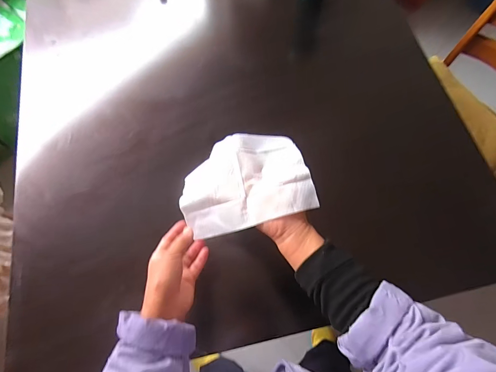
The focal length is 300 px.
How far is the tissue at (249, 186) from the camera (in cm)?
44.3
